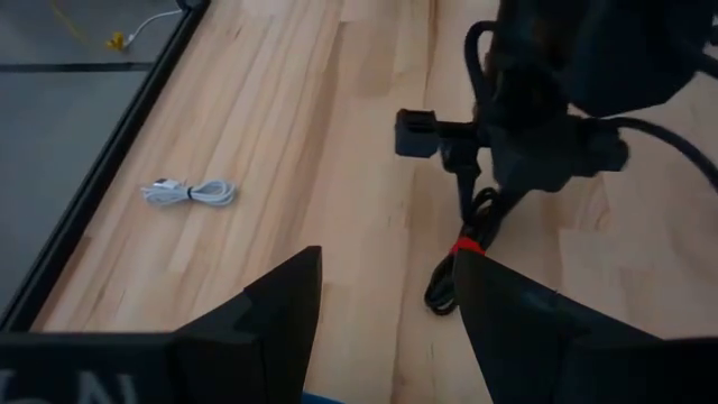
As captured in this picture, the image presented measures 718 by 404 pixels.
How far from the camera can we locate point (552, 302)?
2.83 inches

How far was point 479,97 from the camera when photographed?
266mm

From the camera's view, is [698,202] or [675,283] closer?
[675,283]

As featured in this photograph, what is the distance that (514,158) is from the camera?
23.5 centimetres

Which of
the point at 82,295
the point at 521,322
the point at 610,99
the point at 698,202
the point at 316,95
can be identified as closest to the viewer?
the point at 521,322

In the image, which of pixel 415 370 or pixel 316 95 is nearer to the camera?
pixel 415 370

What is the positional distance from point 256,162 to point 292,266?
0.378 metres

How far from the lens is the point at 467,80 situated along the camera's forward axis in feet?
1.493

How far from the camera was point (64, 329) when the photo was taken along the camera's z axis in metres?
0.373

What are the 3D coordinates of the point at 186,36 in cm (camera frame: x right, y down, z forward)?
(-29.0, -28.1, 59.8)

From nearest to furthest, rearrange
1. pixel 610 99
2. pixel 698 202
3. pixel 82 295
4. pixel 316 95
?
pixel 610 99
pixel 698 202
pixel 82 295
pixel 316 95

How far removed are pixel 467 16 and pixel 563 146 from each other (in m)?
0.368

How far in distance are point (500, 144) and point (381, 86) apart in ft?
0.863

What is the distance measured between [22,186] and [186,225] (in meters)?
2.129

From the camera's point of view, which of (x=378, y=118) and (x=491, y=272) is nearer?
(x=491, y=272)

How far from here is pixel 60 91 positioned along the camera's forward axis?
2226 millimetres

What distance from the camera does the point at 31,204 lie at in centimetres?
178.9

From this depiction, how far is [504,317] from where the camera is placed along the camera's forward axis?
7.8 centimetres

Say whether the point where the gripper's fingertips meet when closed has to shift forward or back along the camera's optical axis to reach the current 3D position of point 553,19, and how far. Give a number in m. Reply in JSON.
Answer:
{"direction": "forward", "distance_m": 0.075}

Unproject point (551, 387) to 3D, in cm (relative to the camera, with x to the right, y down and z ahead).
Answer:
(3.3, 3.2, 6.3)

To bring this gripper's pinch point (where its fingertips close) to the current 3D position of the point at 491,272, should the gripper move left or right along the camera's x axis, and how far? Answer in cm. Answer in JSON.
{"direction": "right", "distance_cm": 2.1}

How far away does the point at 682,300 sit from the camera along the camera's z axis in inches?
11.83

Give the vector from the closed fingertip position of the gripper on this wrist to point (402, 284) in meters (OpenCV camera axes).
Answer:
(0.028, 0.055, 0.233)

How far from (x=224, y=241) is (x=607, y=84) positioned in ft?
1.184

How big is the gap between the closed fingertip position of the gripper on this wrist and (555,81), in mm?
148

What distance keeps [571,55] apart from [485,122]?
0.298 feet

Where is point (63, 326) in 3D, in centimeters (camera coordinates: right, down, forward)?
(-31.1, 12.5, 37.5)
